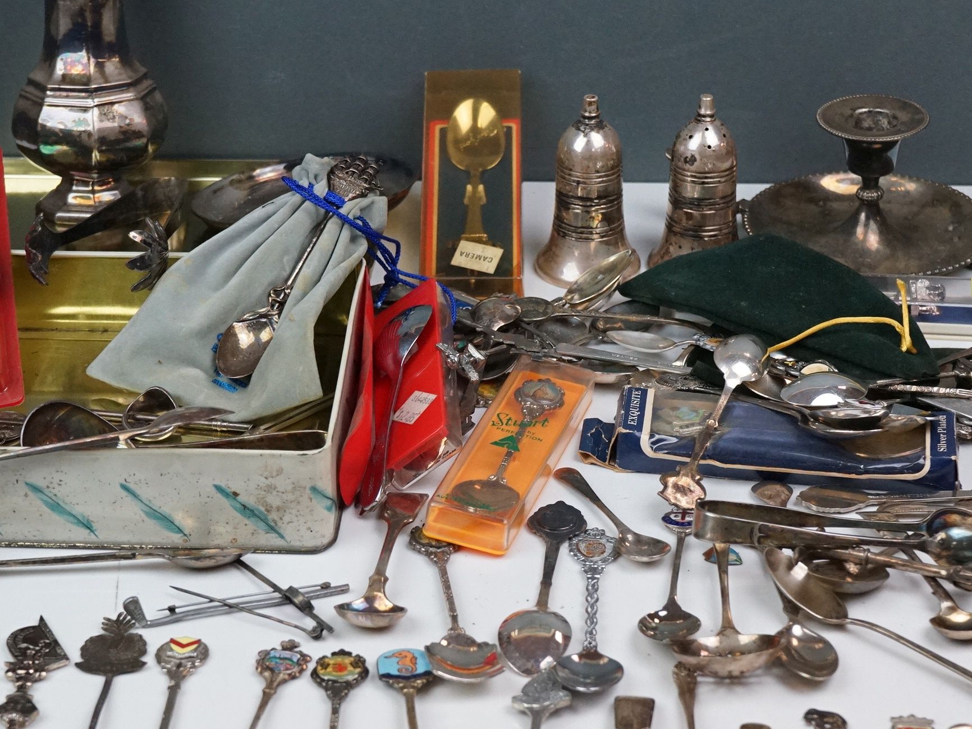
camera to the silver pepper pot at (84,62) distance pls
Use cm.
104.4 centimetres, roughly.
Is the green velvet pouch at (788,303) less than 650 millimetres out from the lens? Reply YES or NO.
NO
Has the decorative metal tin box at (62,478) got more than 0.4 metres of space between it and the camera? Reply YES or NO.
YES
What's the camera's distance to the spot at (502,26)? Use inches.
Maybe 43.8 inches.
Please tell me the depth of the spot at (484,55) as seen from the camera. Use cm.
It's 112.2 centimetres away.
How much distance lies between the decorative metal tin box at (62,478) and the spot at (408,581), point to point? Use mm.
I'd say 137 millimetres.
